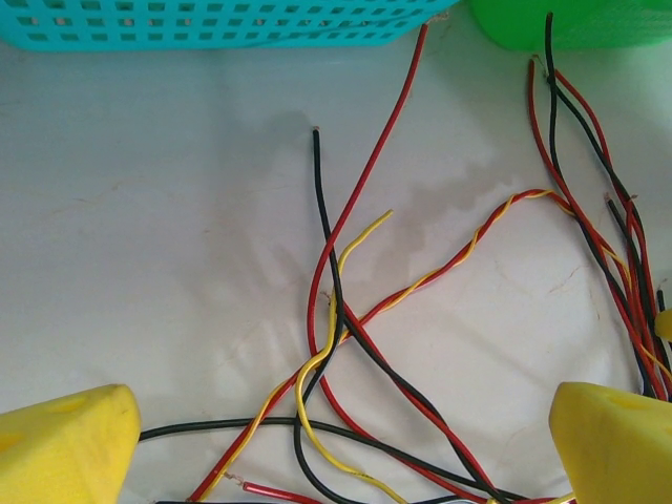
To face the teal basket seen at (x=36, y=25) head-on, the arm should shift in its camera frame up.
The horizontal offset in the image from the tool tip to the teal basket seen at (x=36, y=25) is 11.1 centimeters to the left.
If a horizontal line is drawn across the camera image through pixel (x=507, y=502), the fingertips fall above it.
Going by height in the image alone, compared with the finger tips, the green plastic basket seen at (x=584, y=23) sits higher.
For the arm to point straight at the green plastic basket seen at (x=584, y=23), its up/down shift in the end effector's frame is 8.8 centimeters up.
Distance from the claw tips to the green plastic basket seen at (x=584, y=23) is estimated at 26.2 centimeters.
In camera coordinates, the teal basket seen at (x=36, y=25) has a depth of 14.8 centimeters.
